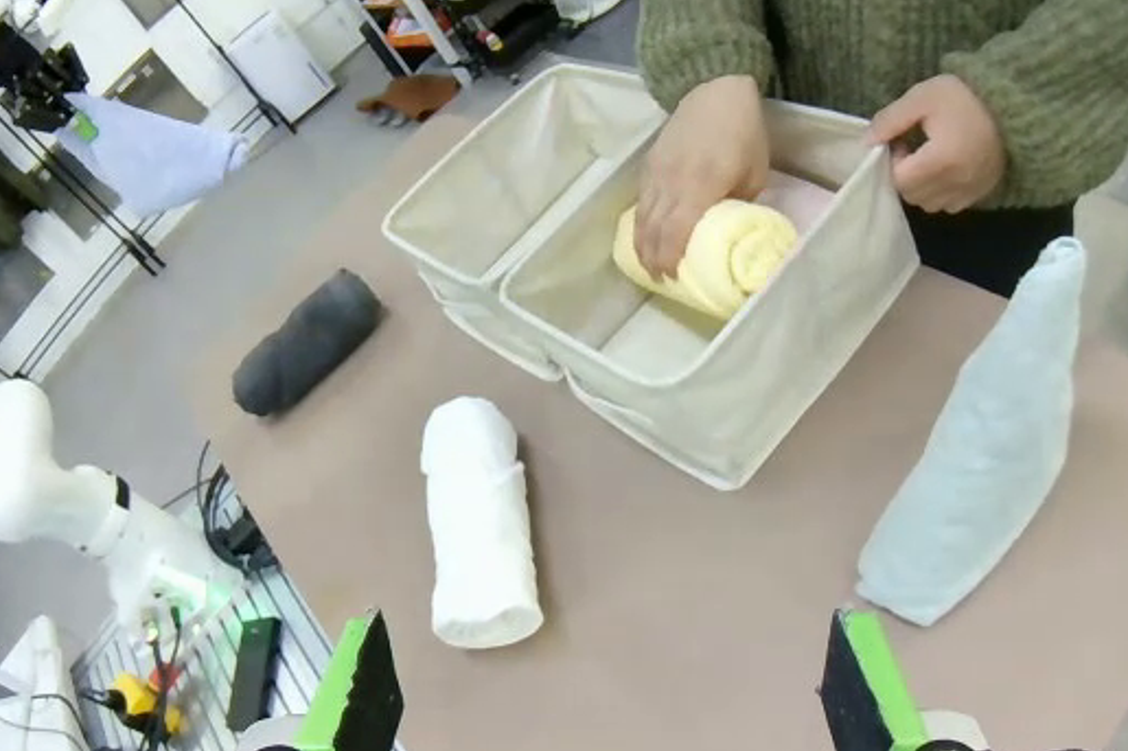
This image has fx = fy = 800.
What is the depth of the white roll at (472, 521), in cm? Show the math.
Physical size: about 8.0 cm
Endpoints: (430, 525), (528, 518)
Size in pixels = sqrt((528 - 430)^2 + (525 - 518)^2) = 98 px
Depth = focal length * physical size / size in pixels = 800 * 8.0 / 98 = 65.3 cm
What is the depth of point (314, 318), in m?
0.888
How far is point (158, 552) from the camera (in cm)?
95.9
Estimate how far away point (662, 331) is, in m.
0.732
